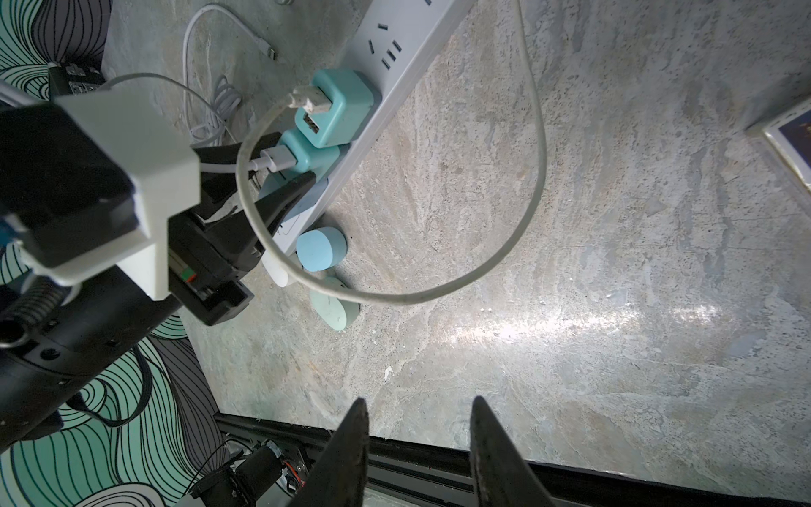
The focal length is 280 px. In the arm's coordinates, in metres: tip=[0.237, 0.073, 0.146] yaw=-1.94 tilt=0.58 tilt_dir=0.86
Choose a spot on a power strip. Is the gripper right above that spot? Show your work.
Power strip: pixel (404, 32)
Spot straight below the gripper: (517, 272)
Gap right in the picture ≈ -0.076 m
Gap up in the picture ≈ 0.151 m
Picture right, in the arm's axes = (cos(yaw), sin(yaw)) = (cos(-1.94), sin(-1.94)) = (-0.361, -0.933)
Picture up, in the arm's axes = (-sin(yaw), cos(yaw)) = (0.933, -0.361)
Move = gap right · picture right + gap up · picture up = -0.076 · (-0.361, -0.933) + 0.151 · (0.933, -0.361) = (0.168, 0.016) m
Goal = tip + move = (0.237, 0.073) + (0.168, 0.016) = (0.405, 0.089) m
Distance to move = √(0.168² + 0.016²) = 0.169 m
Lined up (within 0.02 m)? 0.169 ≥ 0.02, so no
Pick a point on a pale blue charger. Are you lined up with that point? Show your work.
Pale blue charger: pixel (322, 243)
Spot straight below the gripper: (517, 272)
Gap right in the picture ≈ -0.184 m
Gap up in the picture ≈ 0.001 m
Picture right, in the arm's axes = (cos(yaw), sin(yaw)) = (cos(-1.94), sin(-1.94)) = (-0.361, -0.933)
Picture up, in the arm's axes = (-sin(yaw), cos(yaw)) = (0.933, -0.361)
Move = gap right · picture right + gap up · picture up = -0.184 · (-0.361, -0.933) + 0.001 · (0.933, -0.361) = (0.067, 0.171) m
Goal = tip + move = (0.237, 0.073) + (0.067, 0.171) = (0.304, 0.244) m
Distance to move = √(0.067² + 0.171²) = 0.184 m
Lined up (within 0.02 m)? 0.184 ≥ 0.02, so no
